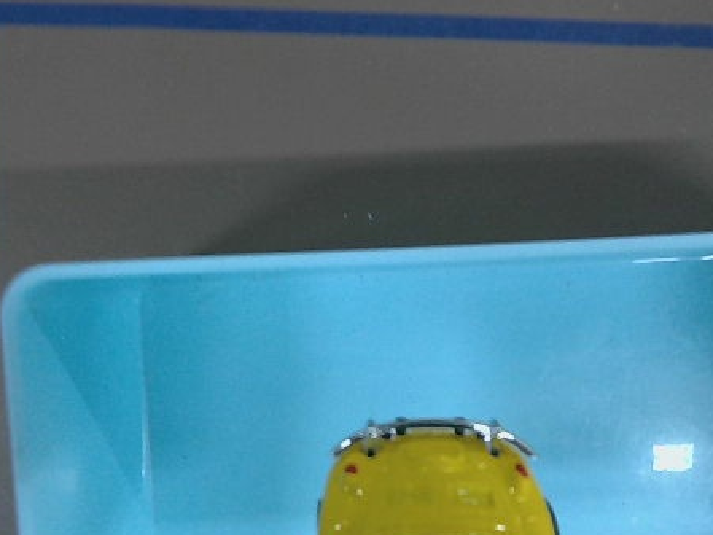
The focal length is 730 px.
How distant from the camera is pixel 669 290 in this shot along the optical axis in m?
0.303

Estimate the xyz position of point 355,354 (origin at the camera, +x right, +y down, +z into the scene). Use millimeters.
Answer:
(0, 36, 302)

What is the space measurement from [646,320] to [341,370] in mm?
129

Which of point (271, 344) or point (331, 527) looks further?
point (271, 344)

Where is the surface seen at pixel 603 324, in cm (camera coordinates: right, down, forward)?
(10.3, 2.4, 30.4)

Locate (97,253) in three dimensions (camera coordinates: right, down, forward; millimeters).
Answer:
(-107, -5, 305)

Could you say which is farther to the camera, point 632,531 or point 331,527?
point 632,531

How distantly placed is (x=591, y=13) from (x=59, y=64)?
21.8 cm

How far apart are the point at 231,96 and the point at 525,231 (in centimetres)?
13.3

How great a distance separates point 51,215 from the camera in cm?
30.5

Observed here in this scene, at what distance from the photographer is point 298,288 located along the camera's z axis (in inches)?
11.88

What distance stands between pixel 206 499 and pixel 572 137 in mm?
212

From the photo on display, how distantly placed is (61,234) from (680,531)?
11.35 inches

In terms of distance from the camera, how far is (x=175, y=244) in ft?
1.001

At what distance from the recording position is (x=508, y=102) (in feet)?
1.000

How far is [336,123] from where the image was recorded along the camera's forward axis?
0.304 m

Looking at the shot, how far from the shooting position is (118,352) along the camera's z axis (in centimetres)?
29.2

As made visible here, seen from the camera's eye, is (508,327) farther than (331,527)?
Yes

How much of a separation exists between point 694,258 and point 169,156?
22.1cm

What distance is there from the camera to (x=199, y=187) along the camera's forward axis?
12.00 inches

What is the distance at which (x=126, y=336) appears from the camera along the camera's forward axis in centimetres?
29.5
